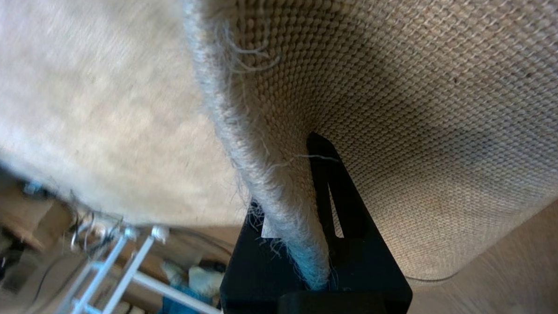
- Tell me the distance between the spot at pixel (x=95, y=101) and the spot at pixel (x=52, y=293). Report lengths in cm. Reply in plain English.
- They're about 131.0 centimeters apart.
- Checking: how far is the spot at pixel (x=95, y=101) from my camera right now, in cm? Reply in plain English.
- Close to 45.7 centimeters.
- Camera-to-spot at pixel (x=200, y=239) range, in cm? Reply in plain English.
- I'd estimate 89.2 centimeters.
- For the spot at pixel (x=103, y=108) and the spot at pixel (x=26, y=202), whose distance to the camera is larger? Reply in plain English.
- the spot at pixel (x=26, y=202)
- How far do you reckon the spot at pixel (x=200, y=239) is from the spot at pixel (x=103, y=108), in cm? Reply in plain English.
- The distance is about 53.2 centimeters.
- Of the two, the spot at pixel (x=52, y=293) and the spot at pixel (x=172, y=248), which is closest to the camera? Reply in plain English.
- Going with the spot at pixel (x=172, y=248).
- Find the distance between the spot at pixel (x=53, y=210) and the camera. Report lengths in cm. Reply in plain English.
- Its depth is about 105.1 centimeters.
